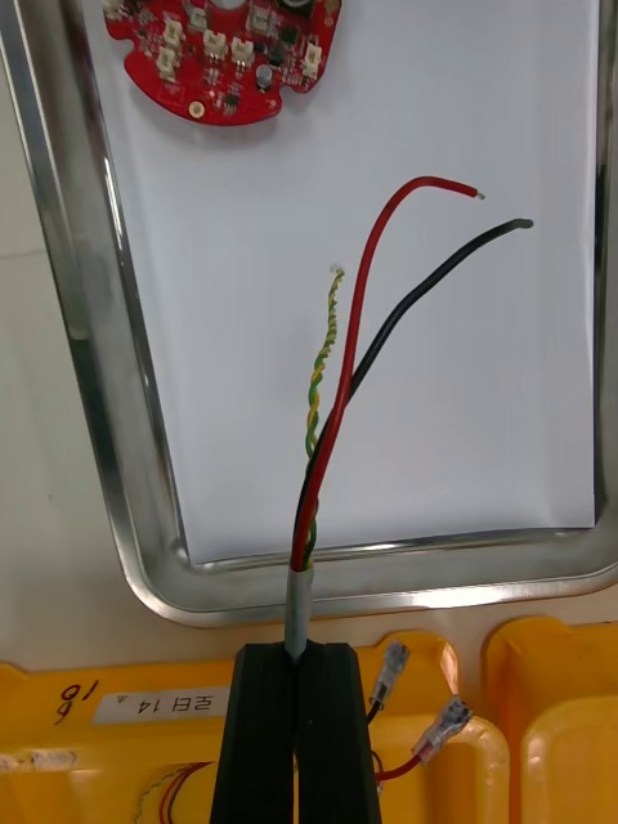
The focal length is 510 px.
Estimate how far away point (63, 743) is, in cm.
23.0
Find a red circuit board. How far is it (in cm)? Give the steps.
Position in the image: (180, 58)
Opposite edges: (125, 62), (326, 62)
Size in the image = 326 − 125 = 201 px
Actual size ≈ 8.0 cm
Depth = focal length × actual size / size in the image = 510 × 8.0 / 201 = 20.3 cm
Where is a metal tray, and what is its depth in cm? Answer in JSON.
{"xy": [48, 61], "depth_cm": 19.6}
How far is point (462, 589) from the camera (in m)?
0.246
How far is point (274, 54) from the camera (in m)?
0.201
